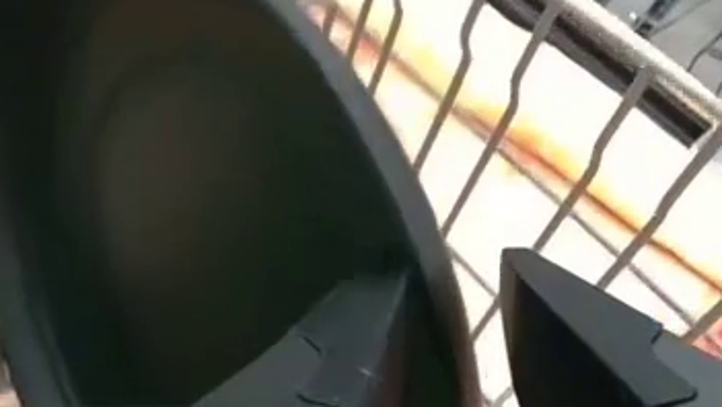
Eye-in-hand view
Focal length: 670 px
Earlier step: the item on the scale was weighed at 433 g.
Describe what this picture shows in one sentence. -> A large dark rounded object, such as a plate or bowl, is held at the gripper's jaws, with a wire rack and a bright surface behind it.
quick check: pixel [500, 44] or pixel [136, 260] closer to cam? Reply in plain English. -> When pixel [500, 44] and pixel [136, 260] are compared by distance to the camera, the closer is pixel [136, 260].
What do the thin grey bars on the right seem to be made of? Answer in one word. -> Metal
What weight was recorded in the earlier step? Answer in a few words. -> 433 g
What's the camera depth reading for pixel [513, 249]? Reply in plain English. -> Pixel [513, 249] lies at roughly 10.5 centimetres from the camera.
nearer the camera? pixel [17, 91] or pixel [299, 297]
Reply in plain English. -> Comparing pixel [17, 91] and pixel [299, 297], the smaller distance from the camera belongs to pixel [299, 297].
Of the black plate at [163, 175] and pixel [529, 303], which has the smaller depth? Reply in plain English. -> Between pixel [529, 303] and the black plate at [163, 175], the nearer to the camera turns out to be pixel [529, 303].
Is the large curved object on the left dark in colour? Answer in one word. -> Yes
